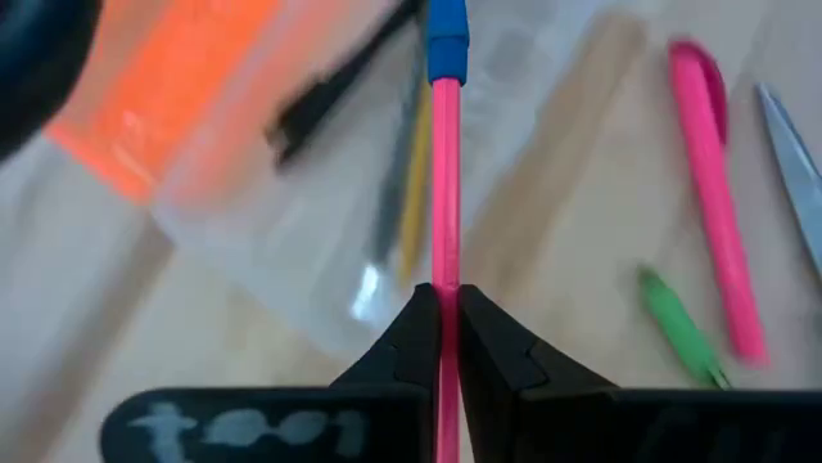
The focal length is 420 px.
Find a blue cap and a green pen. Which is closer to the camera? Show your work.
Blue cap: pixel (441, 32), depth ≈ 10.4 cm
Green pen: pixel (686, 338), depth ≈ 15.4 cm
Comparison: 10.4 < 15.4
Closer to the camera: blue cap
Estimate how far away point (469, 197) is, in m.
0.192
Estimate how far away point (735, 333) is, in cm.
15.6
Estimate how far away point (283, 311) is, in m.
0.205
